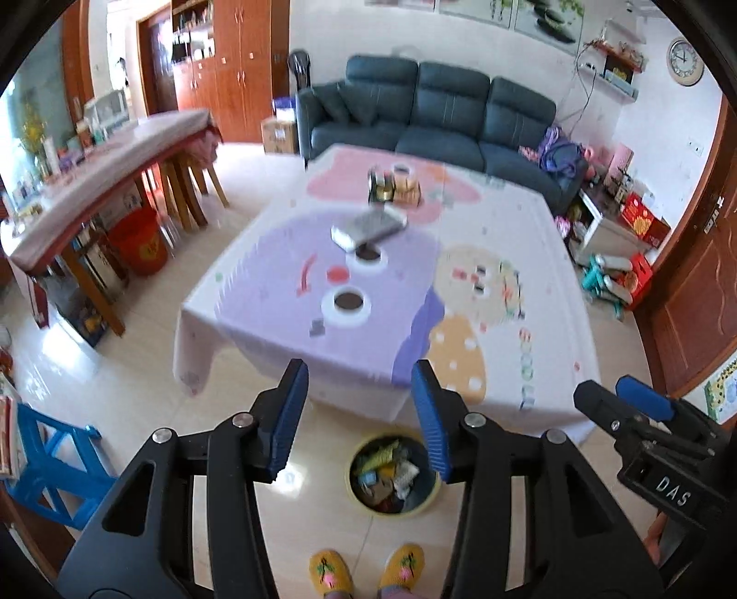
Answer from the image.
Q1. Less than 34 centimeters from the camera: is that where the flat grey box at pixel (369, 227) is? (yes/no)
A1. No

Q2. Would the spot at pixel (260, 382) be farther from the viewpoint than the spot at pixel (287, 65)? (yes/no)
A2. No

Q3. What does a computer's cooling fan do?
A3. It moves air over hot parts to stop them from overheating.

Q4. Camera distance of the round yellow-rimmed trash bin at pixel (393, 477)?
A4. 66.6 centimeters

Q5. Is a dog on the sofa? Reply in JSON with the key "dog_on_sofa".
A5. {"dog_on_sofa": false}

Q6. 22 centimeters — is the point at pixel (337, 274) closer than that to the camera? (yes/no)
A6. No

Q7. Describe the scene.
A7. A two-fingered black gripper faces a table with a colourful cartoon-print cloth in a bright living room. A dark sofa stands behind it, with wooden cabinets and another table to the left. Someone's feet in yellow slippers show at the bottom, near a bin with rubbish in it.

